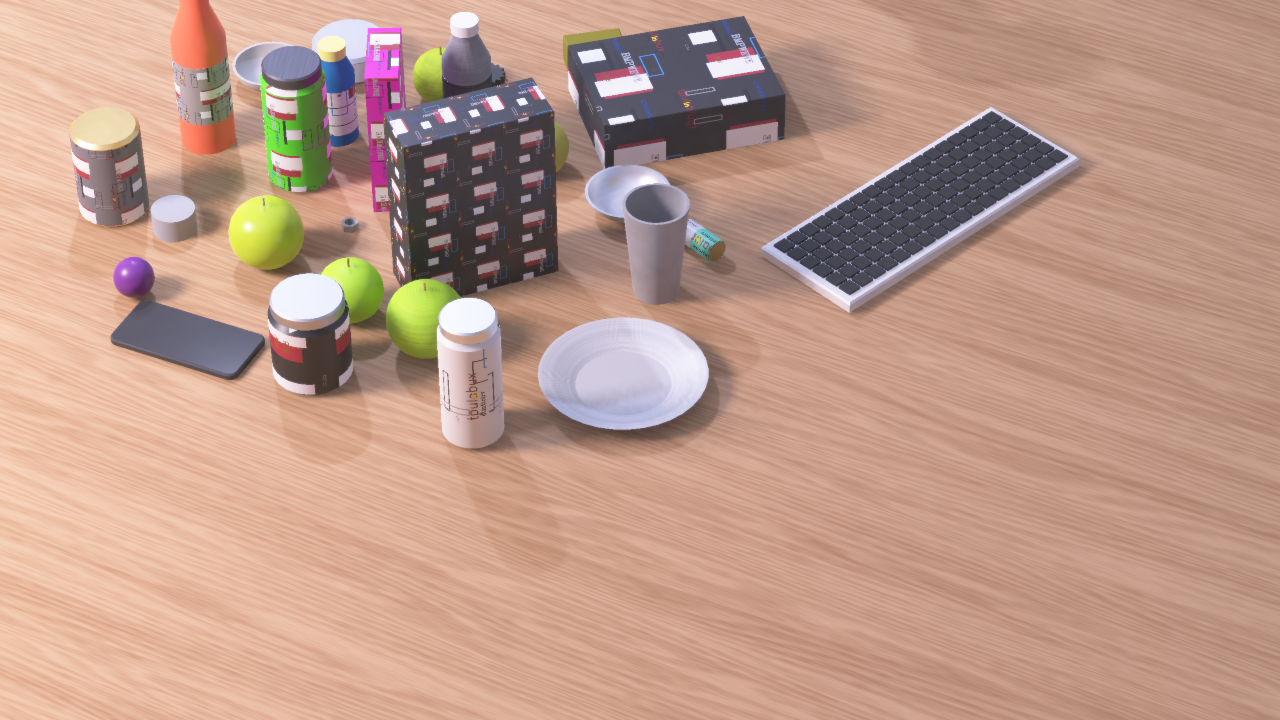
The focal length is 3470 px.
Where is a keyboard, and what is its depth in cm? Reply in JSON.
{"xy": [919, 209], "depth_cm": 368.7}
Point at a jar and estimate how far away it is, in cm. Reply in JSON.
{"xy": [296, 119], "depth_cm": 366.9}
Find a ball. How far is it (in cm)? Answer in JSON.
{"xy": [133, 277], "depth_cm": 357.8}
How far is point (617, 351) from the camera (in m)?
3.53
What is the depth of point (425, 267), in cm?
356.3
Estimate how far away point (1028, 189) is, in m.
3.72
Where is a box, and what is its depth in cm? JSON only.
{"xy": [473, 188], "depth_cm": 352.2}
